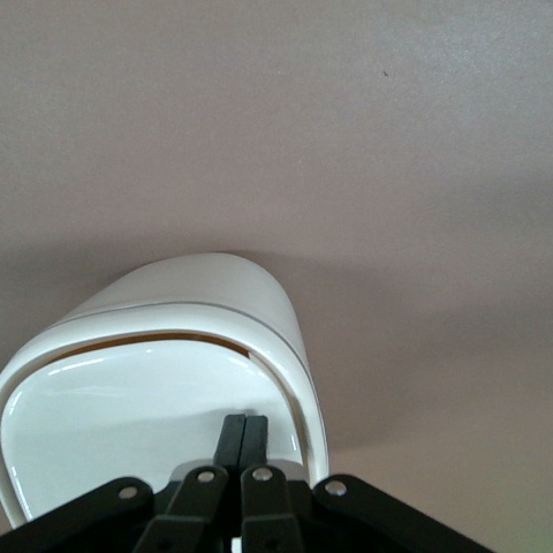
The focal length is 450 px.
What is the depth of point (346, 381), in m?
0.308
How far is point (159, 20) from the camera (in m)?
0.247
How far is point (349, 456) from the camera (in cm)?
32.4
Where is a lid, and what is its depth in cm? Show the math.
Position in the image: (138, 409)
Edges: (1, 445), (284, 390)
Apparent span = √((284 − 1)² + (445 − 390)²) = 288 px
True span ≈ 10.5 cm
Distance = focal length × true span ÷ apparent span = 450 × 10.5 ÷ 288 = 16.4 cm
